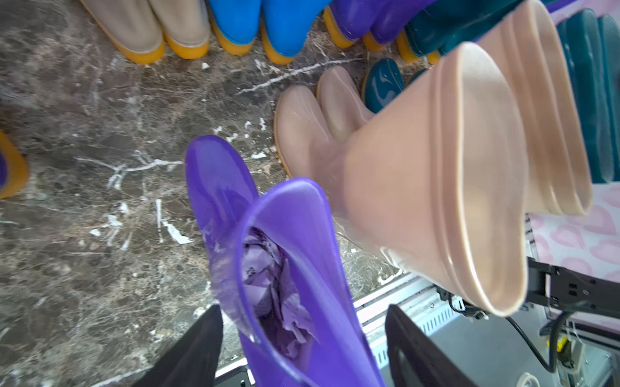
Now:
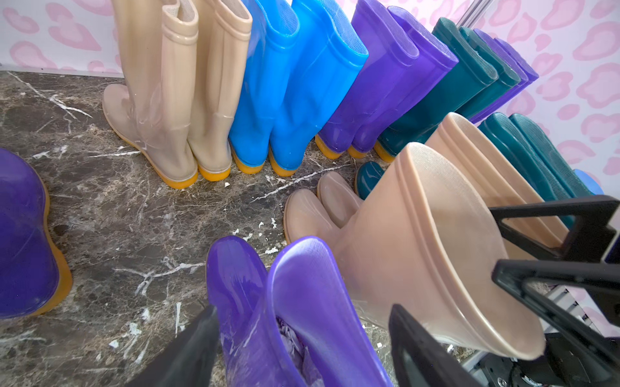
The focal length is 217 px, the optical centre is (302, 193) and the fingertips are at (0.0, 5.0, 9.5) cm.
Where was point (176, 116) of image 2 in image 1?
out of view
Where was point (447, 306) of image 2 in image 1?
[438, 252]
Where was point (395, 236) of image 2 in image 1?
[405, 172]
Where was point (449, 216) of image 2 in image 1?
[472, 156]
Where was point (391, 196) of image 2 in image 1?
[414, 120]
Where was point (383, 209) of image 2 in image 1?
[397, 135]
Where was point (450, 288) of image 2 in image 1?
[451, 244]
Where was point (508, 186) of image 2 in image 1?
[557, 124]
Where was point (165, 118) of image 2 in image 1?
out of view
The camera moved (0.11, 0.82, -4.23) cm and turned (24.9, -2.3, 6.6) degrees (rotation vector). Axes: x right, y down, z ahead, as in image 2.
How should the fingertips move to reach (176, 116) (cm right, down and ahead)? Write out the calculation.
Match in image 1: out of view, so can't triangulate
Depth ≈ 25.5 cm
Right of the camera ≈ -14.8 cm
Down from the camera ≈ -8.5 cm
From the fingertips = (right, down, depth) − fingertips = (-14.8, -8.5, 25.5) − (0.0, 5.0, 9.5) = (-14.8, -13.5, 16.0) cm
Between the fingers? no
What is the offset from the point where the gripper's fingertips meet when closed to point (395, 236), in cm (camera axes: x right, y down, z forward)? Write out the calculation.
Match in image 1: (405, 172)
Lens distortion: small
Corrected for the turn = (405, 172) rotated by (-24.9, 2.3, -6.6) degrees = (423, 256)
Parallax in x = 423 − 395 = 28 px
Pixels from centre = 423 − 302 = 121 px
Depth = (focal length × move right − pixels from centre × move ahead) / parallax = (217 × 0.11 − 121 × (-4.23)) / 28 = (23.87 − (-511.83)) / 28 = 535.7 / 28 = 19.1 cm
Right of the camera ≈ 8.2 cm
Down from the camera ≈ 3.6 cm
From the fingertips = (right, down, depth) − fingertips = (8.2, 3.6, 19.1) − (0.0, 5.0, 9.5) = (8.2, -1.4, 9.6) cm
Between the fingers? no
